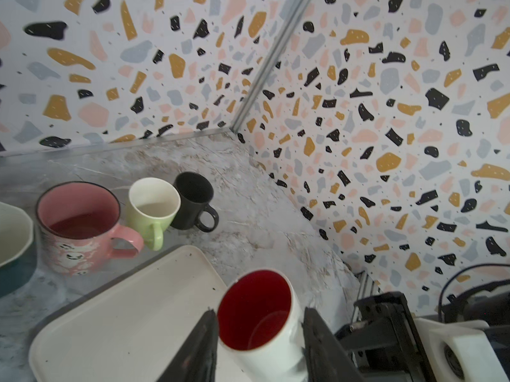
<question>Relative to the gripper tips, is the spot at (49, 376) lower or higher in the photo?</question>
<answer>Lower</answer>
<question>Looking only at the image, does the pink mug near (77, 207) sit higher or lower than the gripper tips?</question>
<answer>Higher</answer>
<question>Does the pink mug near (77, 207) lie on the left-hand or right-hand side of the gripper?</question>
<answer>Left</answer>
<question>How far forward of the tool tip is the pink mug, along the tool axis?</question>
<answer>0.216 m</answer>
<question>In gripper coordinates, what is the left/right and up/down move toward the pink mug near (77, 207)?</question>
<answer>Left by 0.264 m and down by 0.060 m</answer>
